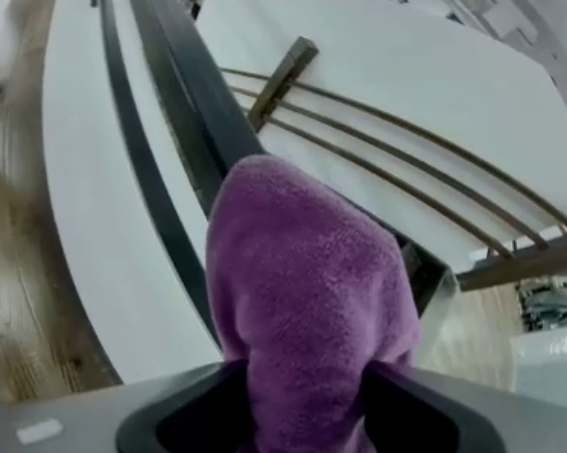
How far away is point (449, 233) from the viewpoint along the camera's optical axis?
1.179 meters

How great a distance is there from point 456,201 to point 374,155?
23.38 inches

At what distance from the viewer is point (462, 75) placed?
927mm

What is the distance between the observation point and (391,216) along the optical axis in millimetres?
1429

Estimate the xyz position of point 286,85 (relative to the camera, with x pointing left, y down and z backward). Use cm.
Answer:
(-1.0, -119.7, -181.1)

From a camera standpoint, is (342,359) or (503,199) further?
(503,199)

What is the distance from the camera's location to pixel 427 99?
1108mm

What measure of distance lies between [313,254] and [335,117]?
1731 mm

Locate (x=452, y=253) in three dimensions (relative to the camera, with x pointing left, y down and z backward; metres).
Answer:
(-1.030, 0.146, -1.182)

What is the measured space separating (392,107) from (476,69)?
542 mm

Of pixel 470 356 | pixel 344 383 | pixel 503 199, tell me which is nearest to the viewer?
pixel 344 383

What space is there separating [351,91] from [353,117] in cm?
18.9

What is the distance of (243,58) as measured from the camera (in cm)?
212.0

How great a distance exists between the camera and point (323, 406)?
65mm

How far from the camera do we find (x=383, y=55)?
1.213 m

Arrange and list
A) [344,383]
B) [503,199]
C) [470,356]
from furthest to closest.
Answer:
[470,356] > [503,199] > [344,383]

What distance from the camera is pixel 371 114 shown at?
136.1cm

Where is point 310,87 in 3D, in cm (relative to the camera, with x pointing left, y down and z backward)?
(-19.5, -108.0, -164.1)

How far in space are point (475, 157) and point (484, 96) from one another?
0.343m

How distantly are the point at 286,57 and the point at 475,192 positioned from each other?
1.668 metres

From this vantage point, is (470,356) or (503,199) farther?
(470,356)

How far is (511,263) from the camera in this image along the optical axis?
2.910 feet
